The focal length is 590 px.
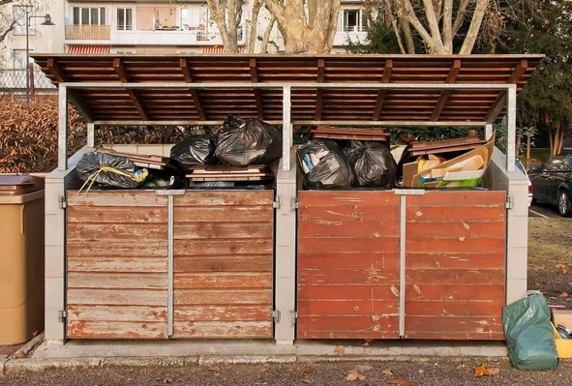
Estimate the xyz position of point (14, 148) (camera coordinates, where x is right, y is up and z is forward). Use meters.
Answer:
(-3.49, 0.57, 7.51)

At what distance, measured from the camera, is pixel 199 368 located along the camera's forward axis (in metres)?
4.66

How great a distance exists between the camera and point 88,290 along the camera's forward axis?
492cm

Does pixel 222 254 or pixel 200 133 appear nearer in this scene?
pixel 222 254

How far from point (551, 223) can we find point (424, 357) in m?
8.89

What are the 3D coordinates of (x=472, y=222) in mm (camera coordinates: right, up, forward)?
(1540, -247, 4827)

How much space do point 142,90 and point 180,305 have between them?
209cm

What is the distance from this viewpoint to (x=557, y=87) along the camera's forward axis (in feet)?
84.6

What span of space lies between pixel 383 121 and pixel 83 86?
9.42 ft

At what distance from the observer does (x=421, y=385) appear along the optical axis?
14.2ft

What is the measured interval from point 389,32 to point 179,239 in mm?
19832

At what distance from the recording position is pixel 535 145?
3452 centimetres

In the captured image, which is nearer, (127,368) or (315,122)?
(127,368)

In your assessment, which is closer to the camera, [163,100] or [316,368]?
[316,368]

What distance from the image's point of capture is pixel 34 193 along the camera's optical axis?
5.22 meters

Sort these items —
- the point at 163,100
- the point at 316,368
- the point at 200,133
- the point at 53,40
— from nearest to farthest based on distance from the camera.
the point at 316,368 → the point at 163,100 → the point at 200,133 → the point at 53,40

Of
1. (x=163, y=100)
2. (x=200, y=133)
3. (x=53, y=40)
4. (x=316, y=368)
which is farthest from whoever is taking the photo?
(x=53, y=40)

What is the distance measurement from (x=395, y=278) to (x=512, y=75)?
78.9 inches

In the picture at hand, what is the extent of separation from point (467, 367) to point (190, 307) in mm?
2305

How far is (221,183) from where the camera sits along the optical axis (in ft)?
16.6

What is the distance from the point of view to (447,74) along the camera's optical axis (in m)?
5.06

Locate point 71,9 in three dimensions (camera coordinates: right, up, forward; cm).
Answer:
(-1623, 1389, 4426)

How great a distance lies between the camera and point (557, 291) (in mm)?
6904
